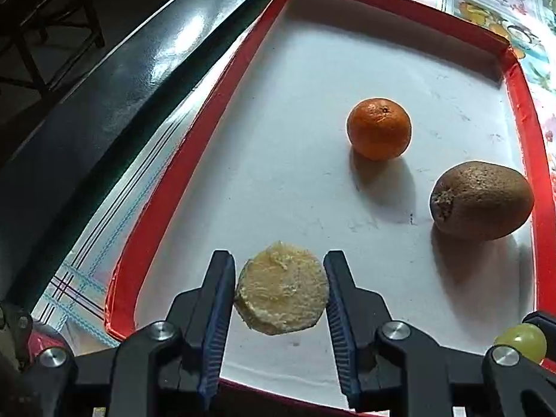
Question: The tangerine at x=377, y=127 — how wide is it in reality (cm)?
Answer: Just about 3.5 centimetres.

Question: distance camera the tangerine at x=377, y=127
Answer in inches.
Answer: I'd estimate 7.3 inches.

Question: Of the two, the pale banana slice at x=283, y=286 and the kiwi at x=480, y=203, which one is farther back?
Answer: The kiwi is the farther one.

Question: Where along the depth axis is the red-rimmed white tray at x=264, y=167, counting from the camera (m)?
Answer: Close to 0.199 metres.

